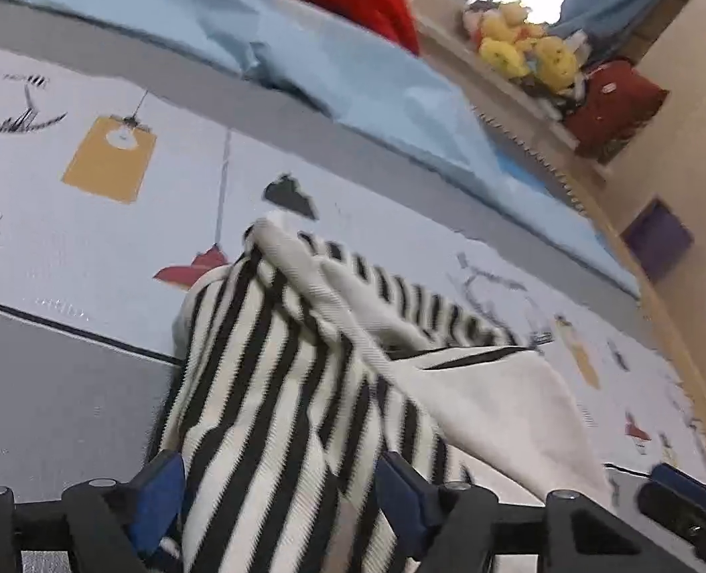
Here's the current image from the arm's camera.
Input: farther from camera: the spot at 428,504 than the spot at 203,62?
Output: no
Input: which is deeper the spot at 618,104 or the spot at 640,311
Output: the spot at 618,104
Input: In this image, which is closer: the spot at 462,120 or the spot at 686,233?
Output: the spot at 462,120
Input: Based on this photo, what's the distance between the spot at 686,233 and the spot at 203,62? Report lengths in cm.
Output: 134.0 cm
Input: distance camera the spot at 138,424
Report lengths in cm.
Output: 23.0 cm
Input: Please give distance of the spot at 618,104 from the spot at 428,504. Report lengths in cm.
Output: 157.9 cm
